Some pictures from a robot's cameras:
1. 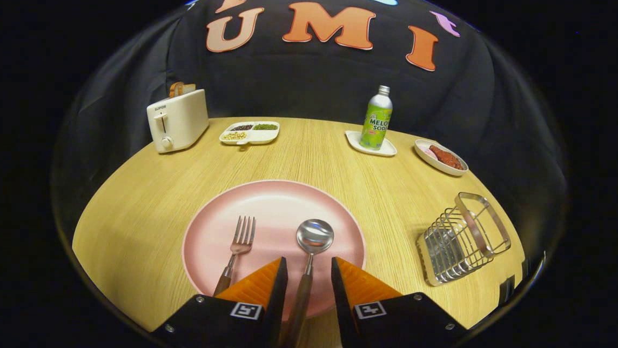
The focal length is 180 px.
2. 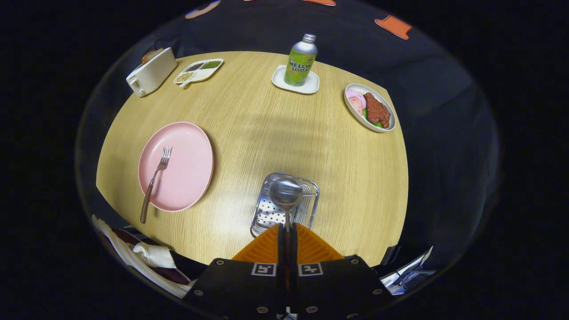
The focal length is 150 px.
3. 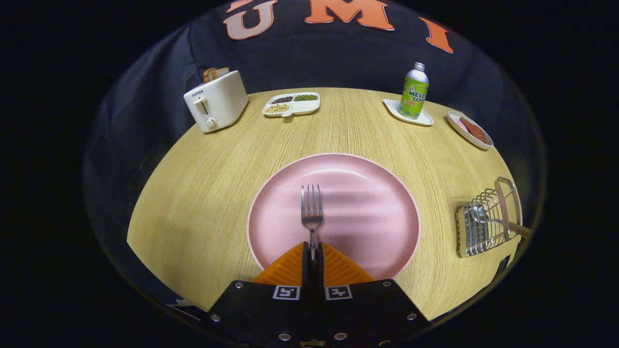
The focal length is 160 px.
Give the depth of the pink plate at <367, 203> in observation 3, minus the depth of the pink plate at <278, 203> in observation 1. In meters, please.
-0.046
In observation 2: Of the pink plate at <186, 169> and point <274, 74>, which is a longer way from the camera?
point <274, 74>
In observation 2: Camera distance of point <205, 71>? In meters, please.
0.305
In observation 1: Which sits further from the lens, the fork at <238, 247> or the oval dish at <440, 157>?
oval dish
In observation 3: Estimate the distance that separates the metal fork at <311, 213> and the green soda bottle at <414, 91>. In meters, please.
0.389
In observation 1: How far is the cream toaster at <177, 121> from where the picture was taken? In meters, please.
0.322
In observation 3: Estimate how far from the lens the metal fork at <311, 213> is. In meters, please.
0.187
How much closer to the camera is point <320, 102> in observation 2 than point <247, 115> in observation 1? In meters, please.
0.361
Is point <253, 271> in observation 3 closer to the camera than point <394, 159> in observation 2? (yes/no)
yes
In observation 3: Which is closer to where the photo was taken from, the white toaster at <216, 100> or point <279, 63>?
white toaster at <216, 100>
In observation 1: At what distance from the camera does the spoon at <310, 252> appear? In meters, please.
0.177
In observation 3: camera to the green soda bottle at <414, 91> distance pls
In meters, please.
0.264
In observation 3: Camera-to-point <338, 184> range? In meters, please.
0.220
